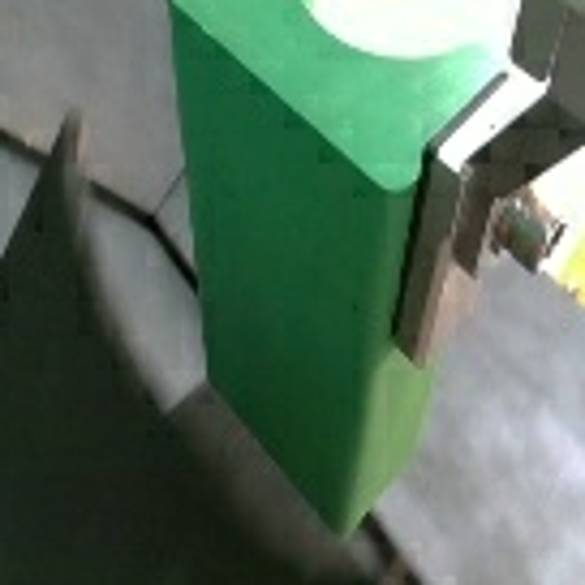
* **farther item, the spot at pixel (79, 174) vs the spot at pixel (148, 402):** the spot at pixel (79, 174)
* **distance from camera to the spot at pixel (479, 384):** 39.9 cm
* **depth at the spot at pixel (535, 574):** 33.1 cm
* **farther from camera (the spot at pixel (578, 578) vs the spot at pixel (169, 316)):** the spot at pixel (169, 316)
